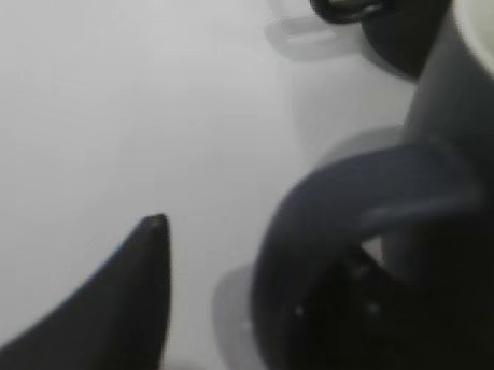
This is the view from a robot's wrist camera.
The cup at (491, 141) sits 6 centimeters from the gripper's fingertips.
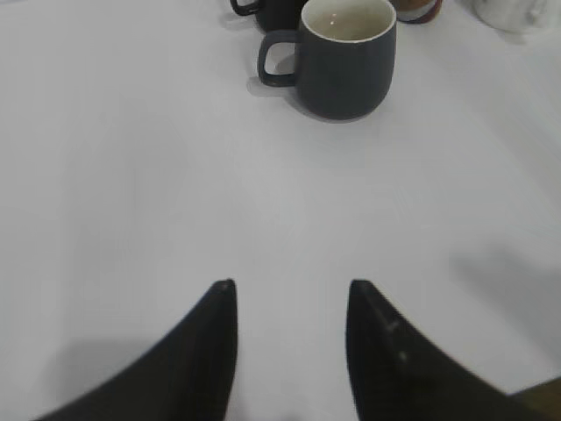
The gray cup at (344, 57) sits 27 centimeters from the gripper's fingertips.
